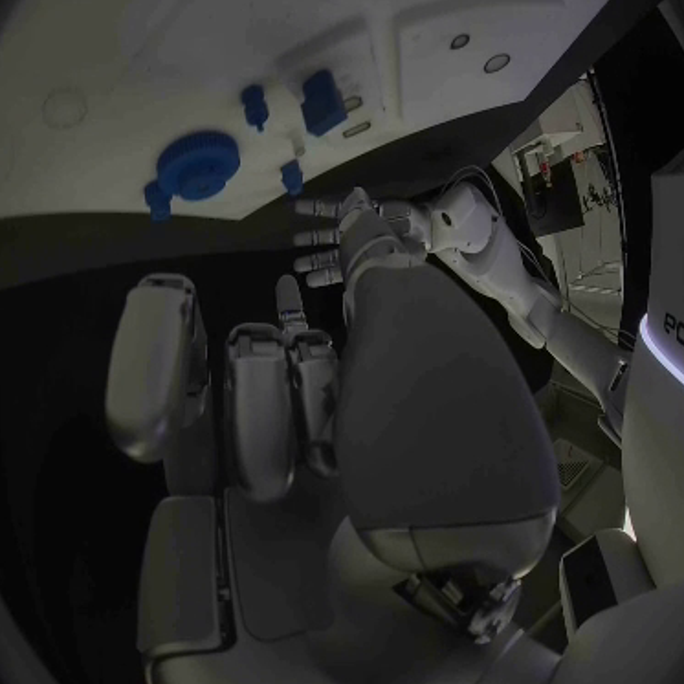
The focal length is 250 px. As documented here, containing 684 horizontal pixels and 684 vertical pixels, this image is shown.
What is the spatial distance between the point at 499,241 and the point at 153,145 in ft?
1.45

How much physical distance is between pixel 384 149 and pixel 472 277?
0.748 ft

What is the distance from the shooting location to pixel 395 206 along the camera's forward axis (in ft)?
1.00

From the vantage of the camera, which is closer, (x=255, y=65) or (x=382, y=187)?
(x=255, y=65)

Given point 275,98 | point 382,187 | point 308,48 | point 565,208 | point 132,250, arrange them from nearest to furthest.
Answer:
point 308,48
point 275,98
point 132,250
point 382,187
point 565,208

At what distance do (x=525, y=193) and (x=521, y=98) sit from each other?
1.44 metres

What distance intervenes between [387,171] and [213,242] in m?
0.30

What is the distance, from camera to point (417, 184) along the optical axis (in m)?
0.48

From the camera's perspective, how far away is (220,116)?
11.4 cm

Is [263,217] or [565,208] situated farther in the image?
[565,208]

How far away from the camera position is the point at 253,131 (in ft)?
0.47

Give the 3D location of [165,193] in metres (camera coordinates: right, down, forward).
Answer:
(-0.133, -0.085, 0.141)

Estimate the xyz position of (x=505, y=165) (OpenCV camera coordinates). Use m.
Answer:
(0.904, -0.762, 1.023)

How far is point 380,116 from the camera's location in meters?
0.17

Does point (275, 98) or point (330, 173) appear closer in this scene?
point (275, 98)

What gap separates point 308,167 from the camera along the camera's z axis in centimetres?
24.0

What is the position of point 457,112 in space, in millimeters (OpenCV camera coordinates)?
(120, -189, 191)

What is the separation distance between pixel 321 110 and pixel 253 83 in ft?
0.14

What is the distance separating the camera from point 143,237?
0.22 m

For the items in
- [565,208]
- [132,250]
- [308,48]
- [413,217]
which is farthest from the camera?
[565,208]

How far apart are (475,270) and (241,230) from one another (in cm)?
39.0

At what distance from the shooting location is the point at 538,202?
112.1 centimetres

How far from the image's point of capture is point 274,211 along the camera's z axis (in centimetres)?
34.2
